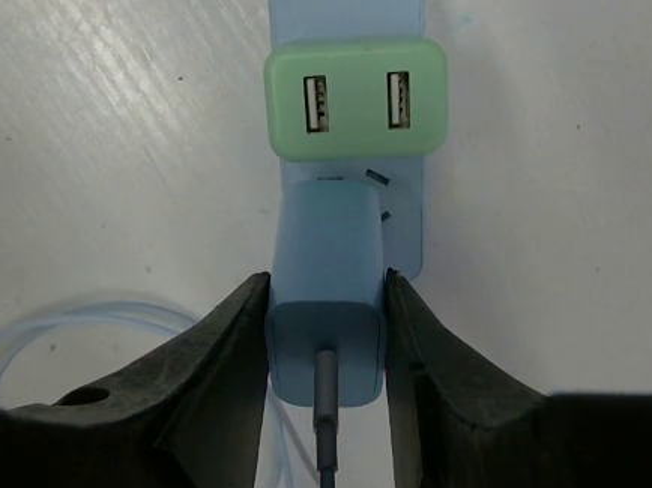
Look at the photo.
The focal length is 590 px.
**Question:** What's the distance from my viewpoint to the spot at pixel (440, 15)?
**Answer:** 7.3 inches

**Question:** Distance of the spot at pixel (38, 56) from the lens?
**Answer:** 7.6 inches

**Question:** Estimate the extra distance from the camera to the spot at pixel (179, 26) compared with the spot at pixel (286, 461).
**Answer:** 4.4 inches

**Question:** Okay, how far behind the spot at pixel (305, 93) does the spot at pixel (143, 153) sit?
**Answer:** 3.1 inches

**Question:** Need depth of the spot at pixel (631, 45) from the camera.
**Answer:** 7.3 inches

